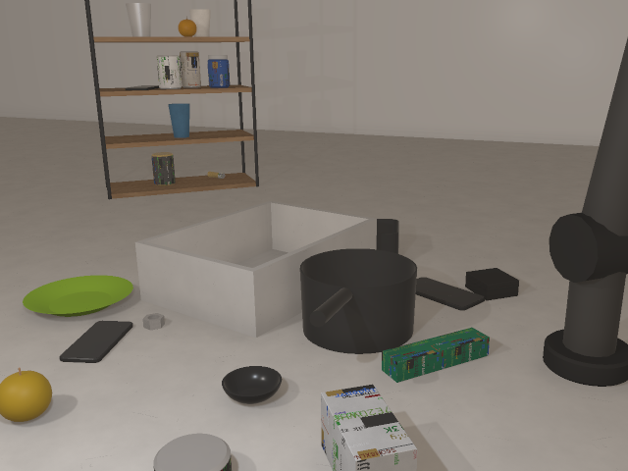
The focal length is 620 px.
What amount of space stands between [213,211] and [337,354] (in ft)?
3.292

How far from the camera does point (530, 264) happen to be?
1.386 m

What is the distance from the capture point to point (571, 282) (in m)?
0.900

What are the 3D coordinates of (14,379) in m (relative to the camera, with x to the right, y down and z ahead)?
(-0.390, 0.187, 0.815)

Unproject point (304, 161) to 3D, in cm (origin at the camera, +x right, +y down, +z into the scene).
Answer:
(-4.1, -32.8, 272.7)

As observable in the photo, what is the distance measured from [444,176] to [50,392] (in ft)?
5.949

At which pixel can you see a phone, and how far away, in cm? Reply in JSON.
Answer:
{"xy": [96, 341], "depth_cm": 103.5}

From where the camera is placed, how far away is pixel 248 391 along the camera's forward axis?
884 mm

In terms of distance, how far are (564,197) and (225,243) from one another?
1204mm

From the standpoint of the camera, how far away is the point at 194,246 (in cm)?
130.4

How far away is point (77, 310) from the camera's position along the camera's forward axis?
117.3 centimetres

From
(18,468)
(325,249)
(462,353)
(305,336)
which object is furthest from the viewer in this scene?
(325,249)

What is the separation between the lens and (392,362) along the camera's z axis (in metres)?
0.904

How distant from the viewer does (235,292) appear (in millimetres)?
1059

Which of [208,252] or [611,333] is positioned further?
[208,252]

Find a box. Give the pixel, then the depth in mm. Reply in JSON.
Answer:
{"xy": [363, 433], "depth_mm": 660}

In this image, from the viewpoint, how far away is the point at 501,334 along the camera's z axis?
1.050m

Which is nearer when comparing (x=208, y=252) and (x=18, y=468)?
(x=18, y=468)

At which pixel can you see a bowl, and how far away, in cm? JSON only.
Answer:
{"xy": [251, 384], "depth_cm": 89.9}

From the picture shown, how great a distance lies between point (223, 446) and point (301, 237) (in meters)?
0.783
